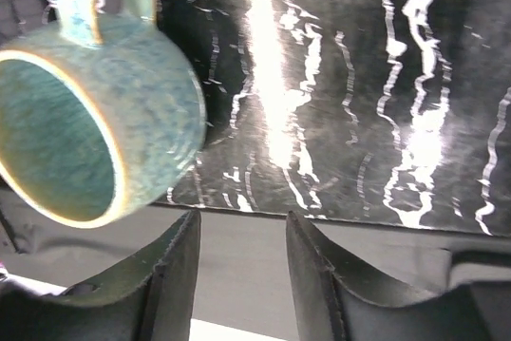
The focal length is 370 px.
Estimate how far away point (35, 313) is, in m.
0.039
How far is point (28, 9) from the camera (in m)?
0.250
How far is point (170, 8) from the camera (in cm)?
21.0
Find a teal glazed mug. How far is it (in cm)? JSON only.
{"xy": [87, 106], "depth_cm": 15.1}
